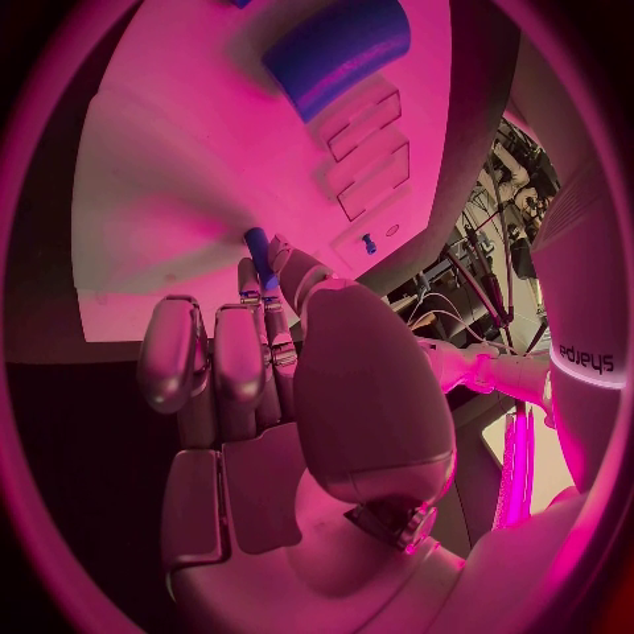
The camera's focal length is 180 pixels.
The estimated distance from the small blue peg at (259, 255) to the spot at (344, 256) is 15 centimetres.
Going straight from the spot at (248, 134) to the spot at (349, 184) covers 7 centimetres.
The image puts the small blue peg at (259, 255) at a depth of 12 centimetres.
